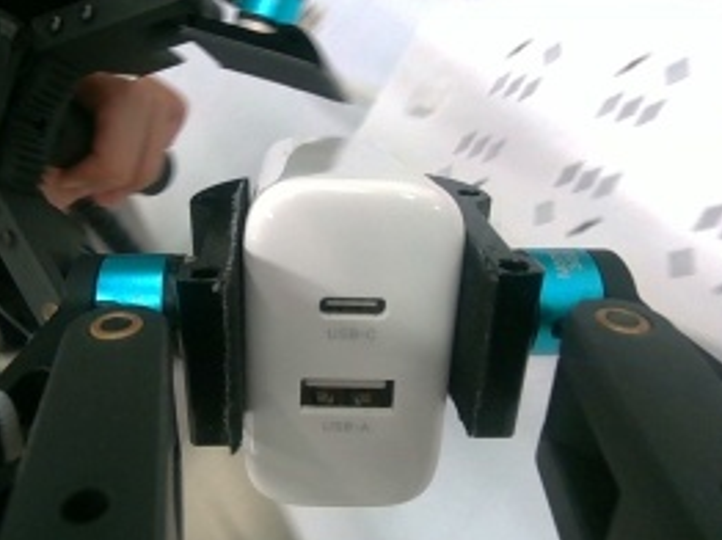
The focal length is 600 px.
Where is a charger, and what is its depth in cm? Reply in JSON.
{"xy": [354, 246], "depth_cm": 8.7}
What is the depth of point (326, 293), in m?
0.089
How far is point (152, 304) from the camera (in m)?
0.087
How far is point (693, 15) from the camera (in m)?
0.208
